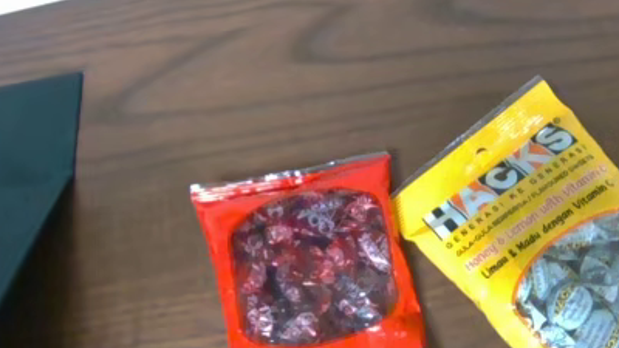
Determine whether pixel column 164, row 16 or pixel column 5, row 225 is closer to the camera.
Looks like pixel column 5, row 225.
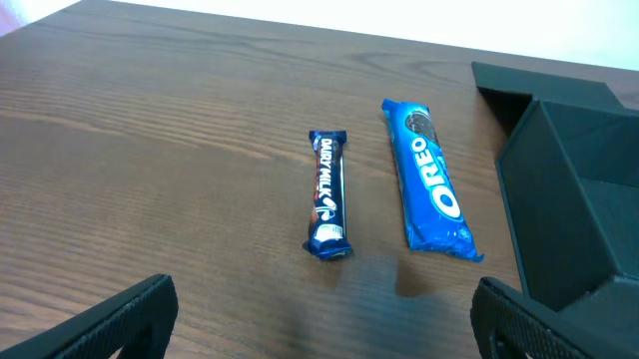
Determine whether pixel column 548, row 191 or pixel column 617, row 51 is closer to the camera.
Looks like pixel column 548, row 191.
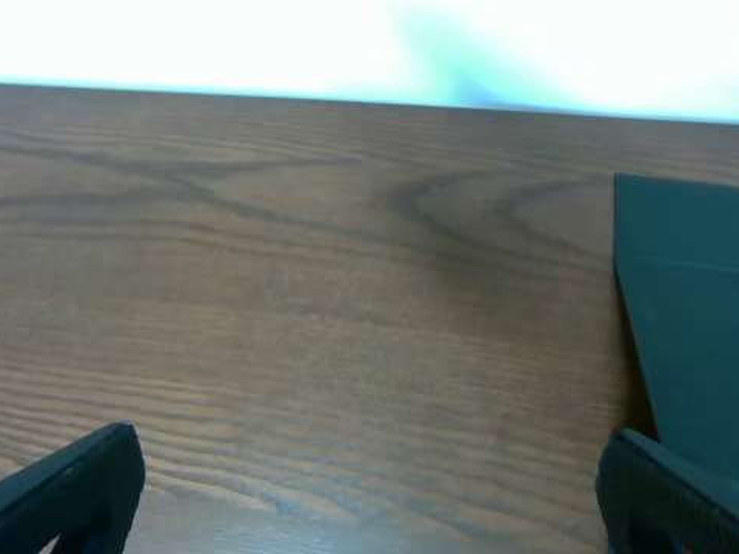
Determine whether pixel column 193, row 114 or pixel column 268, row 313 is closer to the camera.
Looks like pixel column 268, row 313.
